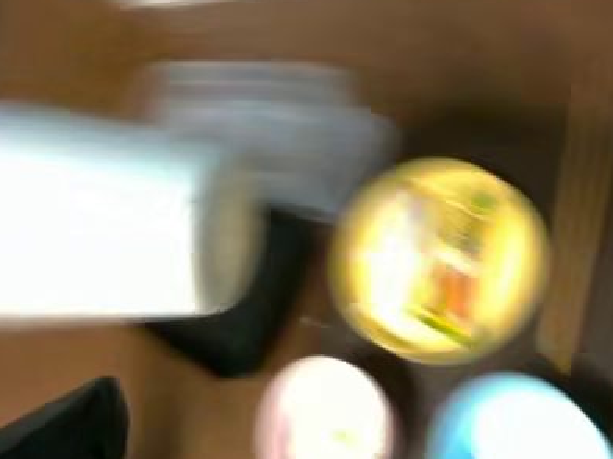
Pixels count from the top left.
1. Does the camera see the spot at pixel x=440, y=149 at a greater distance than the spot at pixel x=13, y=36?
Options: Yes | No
No
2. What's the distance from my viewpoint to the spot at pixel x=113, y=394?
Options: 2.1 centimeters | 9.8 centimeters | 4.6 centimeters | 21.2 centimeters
9.8 centimeters
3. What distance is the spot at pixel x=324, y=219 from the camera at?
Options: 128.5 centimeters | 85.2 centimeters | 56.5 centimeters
56.5 centimeters
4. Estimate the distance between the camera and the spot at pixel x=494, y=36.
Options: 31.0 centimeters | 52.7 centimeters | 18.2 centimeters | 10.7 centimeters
52.7 centimeters
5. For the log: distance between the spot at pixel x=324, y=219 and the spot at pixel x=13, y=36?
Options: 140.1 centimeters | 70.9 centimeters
70.9 centimeters
